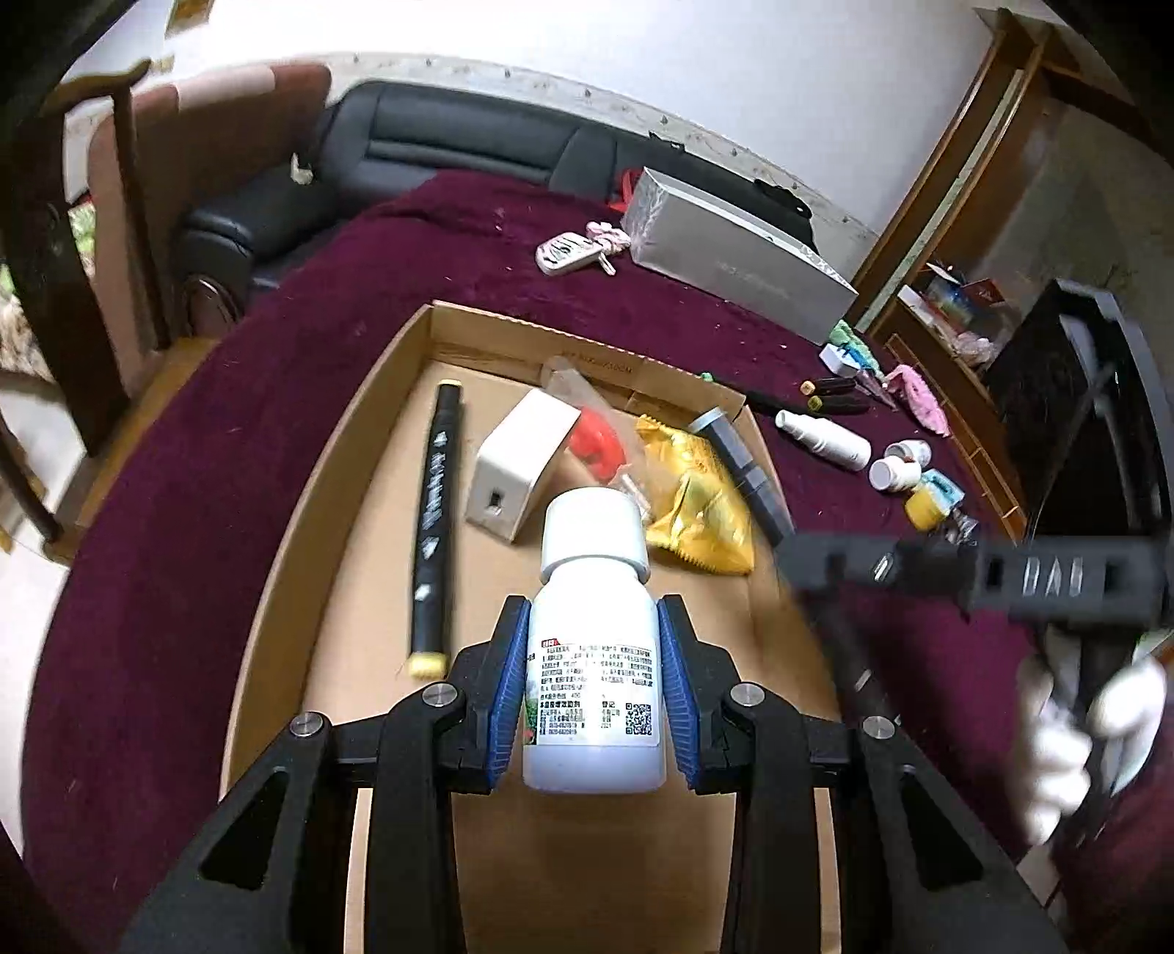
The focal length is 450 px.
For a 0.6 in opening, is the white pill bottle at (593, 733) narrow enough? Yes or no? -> no
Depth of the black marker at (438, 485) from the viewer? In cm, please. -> 17.3
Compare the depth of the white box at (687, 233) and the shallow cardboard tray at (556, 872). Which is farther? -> white box
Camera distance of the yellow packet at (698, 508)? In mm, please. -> 203
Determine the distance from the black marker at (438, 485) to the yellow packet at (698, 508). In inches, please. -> 4.5
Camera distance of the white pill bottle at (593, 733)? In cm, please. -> 8.1
